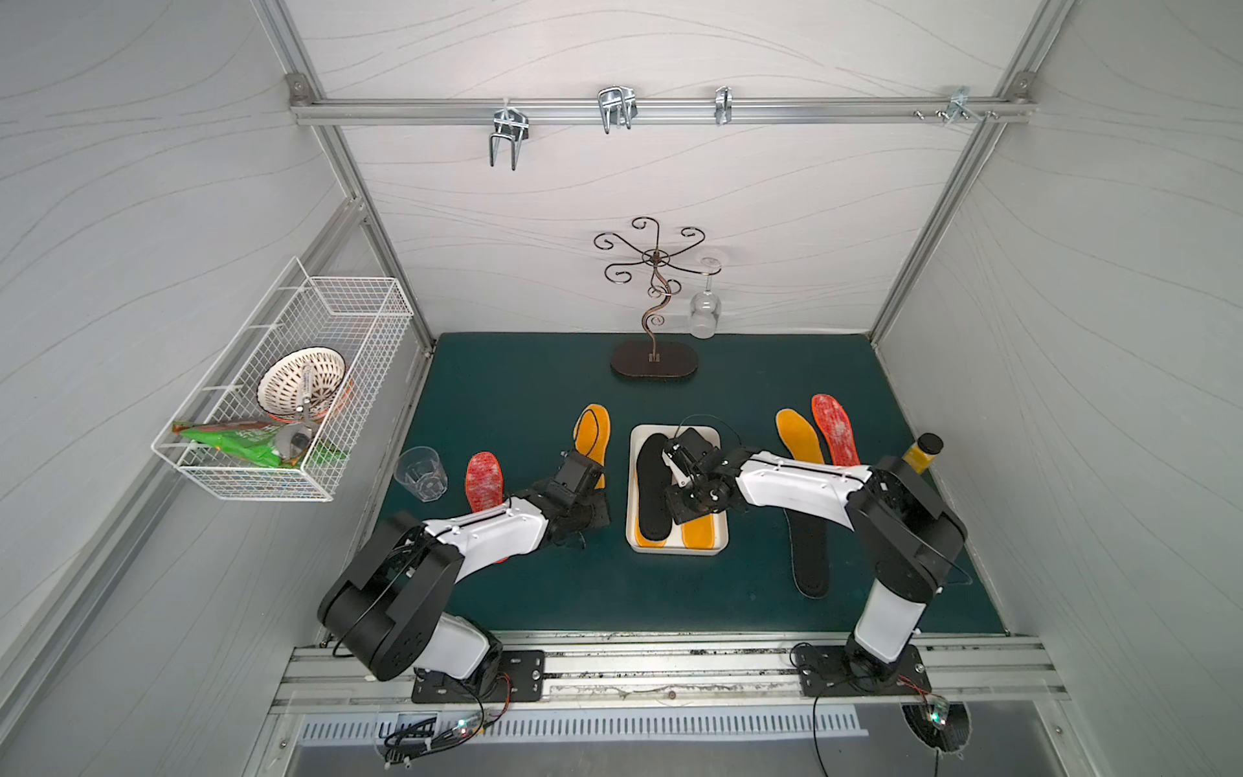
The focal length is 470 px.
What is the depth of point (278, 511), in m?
0.74
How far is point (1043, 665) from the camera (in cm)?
78.0
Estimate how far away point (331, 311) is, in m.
0.83
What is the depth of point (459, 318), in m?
1.22
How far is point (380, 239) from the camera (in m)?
1.01
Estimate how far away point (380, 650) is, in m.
0.42
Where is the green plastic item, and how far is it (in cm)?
(260, 442), 56.2 cm
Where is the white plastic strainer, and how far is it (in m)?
(303, 382), 0.653 m
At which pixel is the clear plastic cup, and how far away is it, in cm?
(419, 469), 95.7 cm
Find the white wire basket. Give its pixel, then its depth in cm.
(282, 409), 65.6 cm
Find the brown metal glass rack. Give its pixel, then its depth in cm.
(634, 360), 117.6 cm
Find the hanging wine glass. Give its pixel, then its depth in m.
(705, 309), 0.996 m
